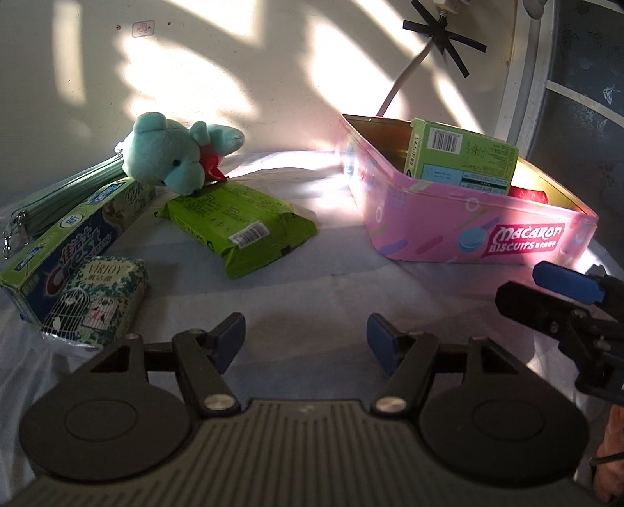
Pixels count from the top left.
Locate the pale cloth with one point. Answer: (x=312, y=281)
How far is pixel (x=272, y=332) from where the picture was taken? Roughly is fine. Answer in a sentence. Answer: It's 172 mm away.
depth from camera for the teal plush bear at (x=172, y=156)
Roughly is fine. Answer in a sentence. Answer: It's roughly 222 mm from the lens.
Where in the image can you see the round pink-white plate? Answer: This photo doesn't show any round pink-white plate.
